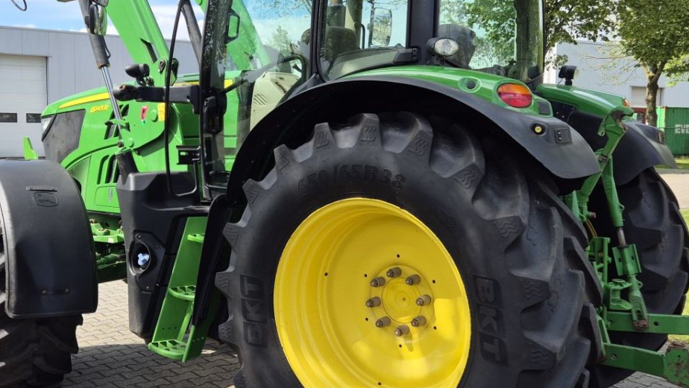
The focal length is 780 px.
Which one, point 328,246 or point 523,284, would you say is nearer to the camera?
point 523,284

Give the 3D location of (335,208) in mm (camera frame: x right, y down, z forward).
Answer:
(-35, 55, 3106)

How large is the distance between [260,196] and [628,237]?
2.13 m

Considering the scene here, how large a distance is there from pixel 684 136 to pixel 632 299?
105 feet

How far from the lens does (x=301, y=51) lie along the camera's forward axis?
3.75 meters

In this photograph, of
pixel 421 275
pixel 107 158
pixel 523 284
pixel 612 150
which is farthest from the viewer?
pixel 107 158

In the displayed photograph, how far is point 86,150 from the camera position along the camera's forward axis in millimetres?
5604

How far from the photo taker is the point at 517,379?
2.70 meters

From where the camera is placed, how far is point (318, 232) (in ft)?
10.6

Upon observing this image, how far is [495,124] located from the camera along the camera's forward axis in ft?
9.55

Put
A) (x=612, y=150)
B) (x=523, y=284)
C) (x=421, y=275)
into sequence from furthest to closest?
(x=612, y=150) > (x=421, y=275) > (x=523, y=284)

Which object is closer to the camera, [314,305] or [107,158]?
[314,305]

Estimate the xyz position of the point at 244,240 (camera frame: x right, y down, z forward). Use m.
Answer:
(-0.42, 0.20, 3.29)

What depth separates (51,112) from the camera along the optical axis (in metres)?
6.31

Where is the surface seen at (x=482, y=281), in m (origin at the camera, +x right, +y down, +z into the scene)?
(0.48, 0.30, 2.74)

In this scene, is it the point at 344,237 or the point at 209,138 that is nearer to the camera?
the point at 344,237

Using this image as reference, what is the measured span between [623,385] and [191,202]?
2850 millimetres

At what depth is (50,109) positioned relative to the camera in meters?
6.30

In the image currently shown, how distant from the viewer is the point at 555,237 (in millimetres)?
2786

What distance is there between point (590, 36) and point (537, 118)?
22131mm

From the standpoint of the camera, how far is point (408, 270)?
3.22 metres

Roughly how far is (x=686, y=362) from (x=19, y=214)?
11.0 feet

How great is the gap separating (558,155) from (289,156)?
41.5 inches
